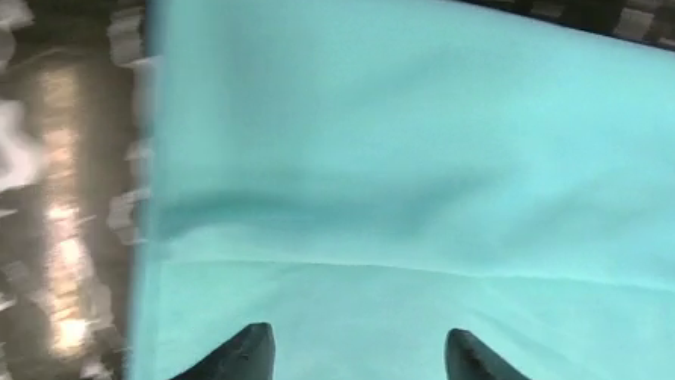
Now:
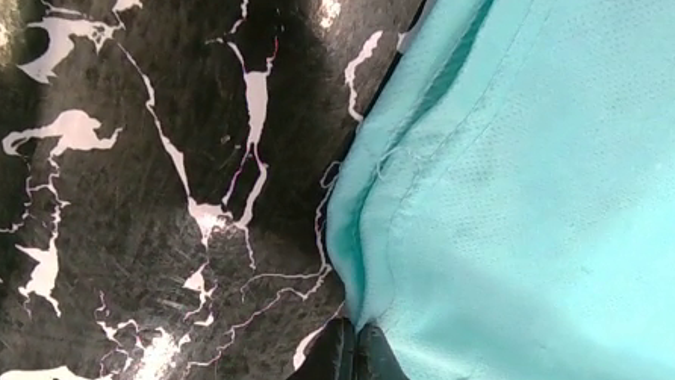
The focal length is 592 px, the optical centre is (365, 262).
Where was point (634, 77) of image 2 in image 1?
[299, 156]
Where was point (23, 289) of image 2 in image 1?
out of view
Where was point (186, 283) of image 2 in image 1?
[88, 373]
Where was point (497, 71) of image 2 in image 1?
[207, 187]
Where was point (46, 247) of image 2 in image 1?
out of view
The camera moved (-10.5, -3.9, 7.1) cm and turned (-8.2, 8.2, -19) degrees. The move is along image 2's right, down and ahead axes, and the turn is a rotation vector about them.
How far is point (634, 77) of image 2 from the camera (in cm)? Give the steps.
Match in image 1: (299, 156)
Lens distortion: small
Without the rotation = (299, 156) rotated by (8.2, -8.2, 19) degrees = (264, 32)
Parallax in x = 264 - 634 = -370 px
Pixels from centre = 264 - 365 = -101 px
Depth = (focal length * move right - pixels from centre * move ahead) / parallax = (592 * (-10.5) - (-101) * 7.1) / (-370) = (-6216 - (-717.1)) / (-370) = -5498.9 / (-370) = 14.9 cm
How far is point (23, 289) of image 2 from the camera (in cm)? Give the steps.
Match in image 1: out of view, so can't triangulate
Depth by eye ~ 14.6 cm
